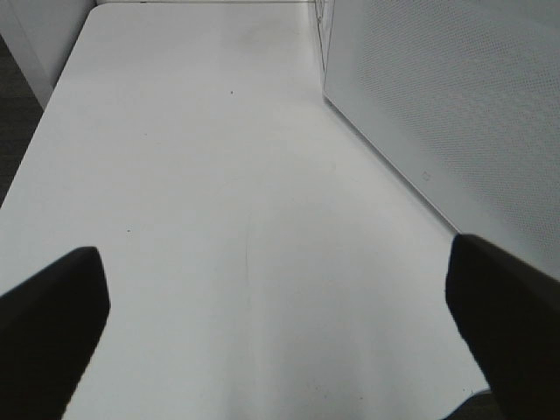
the spot at [174, 45] range from camera:
0.634 metres
the door @ [455, 105] camera depth:
0.357 metres
range to the spot at [31, 347]:
0.088 metres
the spot at [225, 181] z distance from camera:
0.474 metres
distant one of the spot at [227, 353], the spot at [371, 43]:
The spot at [371, 43]
which farther the spot at [507, 122] or the spot at [234, 44]:
The spot at [234, 44]
3D dist the door @ [455, 105] to the spot at [225, 181]:
0.243 metres
